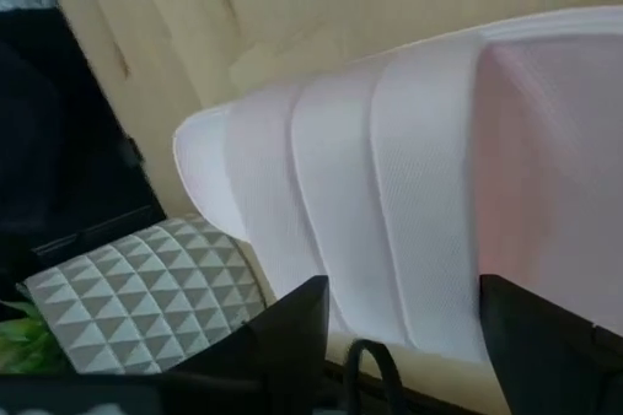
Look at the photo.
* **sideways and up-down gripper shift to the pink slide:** right by 3.7 cm; up by 3.5 cm
